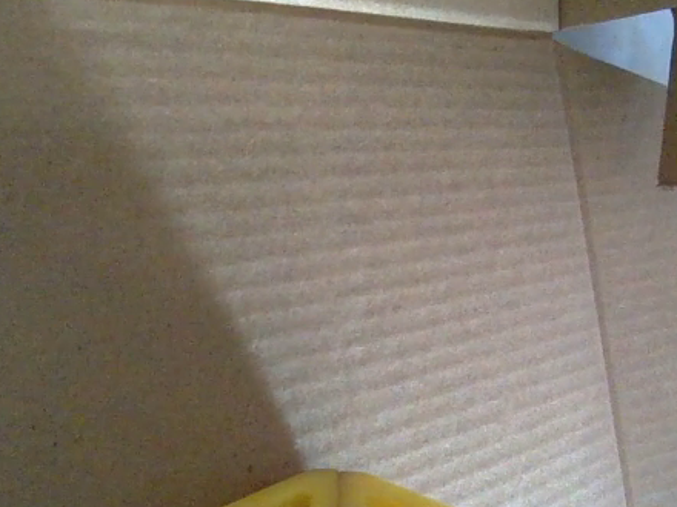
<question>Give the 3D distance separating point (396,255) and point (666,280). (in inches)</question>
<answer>Roughly 3.2 in.</answer>
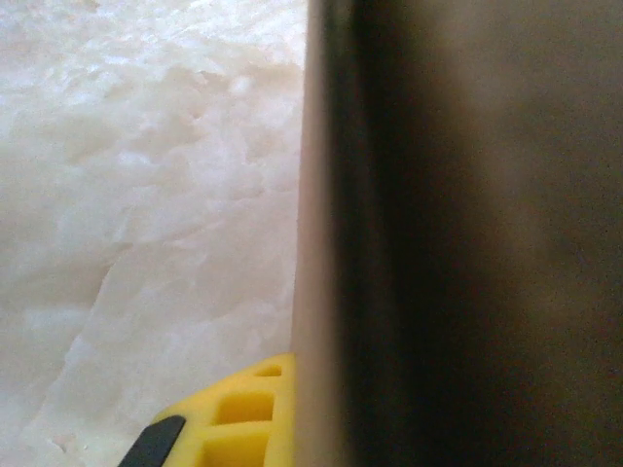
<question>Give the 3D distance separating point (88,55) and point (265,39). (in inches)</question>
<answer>Roughly 4.4 in.</answer>
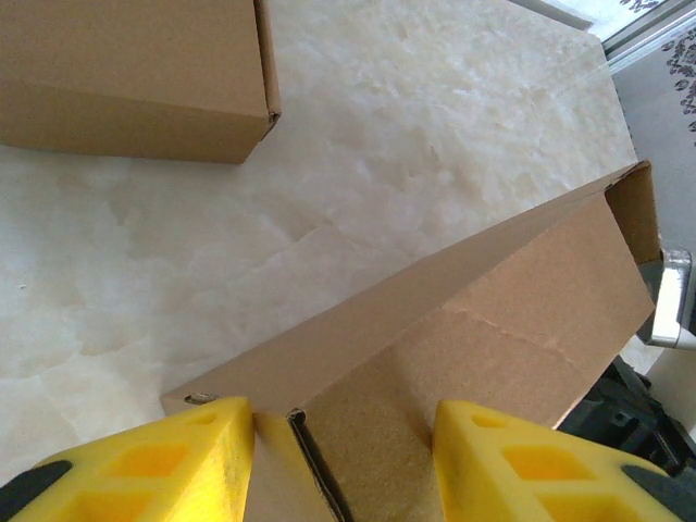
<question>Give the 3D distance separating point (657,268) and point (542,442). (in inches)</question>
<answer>Roughly 5.9 in.</answer>
